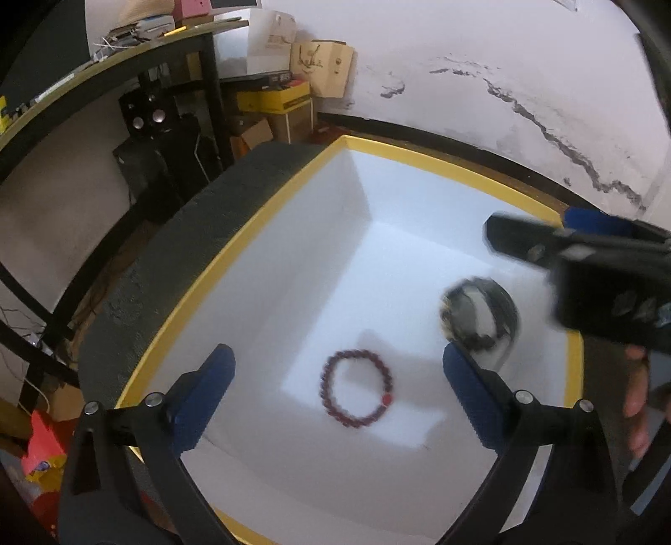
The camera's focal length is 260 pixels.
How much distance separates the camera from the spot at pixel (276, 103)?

About 931 millimetres from the camera.

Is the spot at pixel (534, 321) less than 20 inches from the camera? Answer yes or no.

Yes

